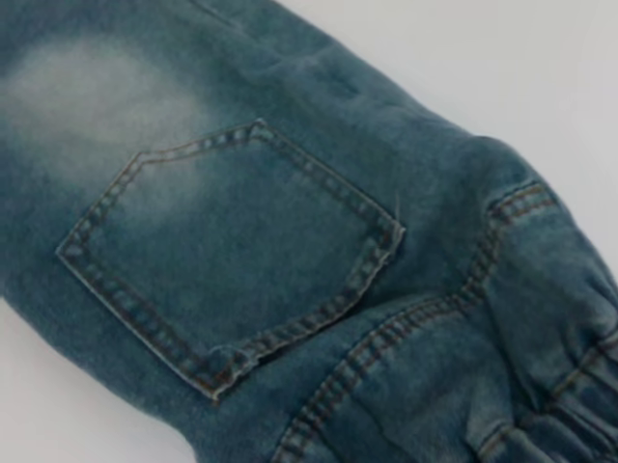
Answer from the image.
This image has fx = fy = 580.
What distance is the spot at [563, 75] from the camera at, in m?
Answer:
It's about 0.308 meters away.
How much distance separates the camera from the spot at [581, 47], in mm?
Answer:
The spot at [581, 47] sits about 311 millimeters away.
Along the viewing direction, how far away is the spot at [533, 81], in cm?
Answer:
About 31.0 centimeters from the camera.
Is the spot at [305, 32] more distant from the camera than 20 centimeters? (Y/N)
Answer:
Y
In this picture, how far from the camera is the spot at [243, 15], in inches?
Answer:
About 13.4 inches.
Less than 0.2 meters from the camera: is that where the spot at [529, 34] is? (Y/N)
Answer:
N
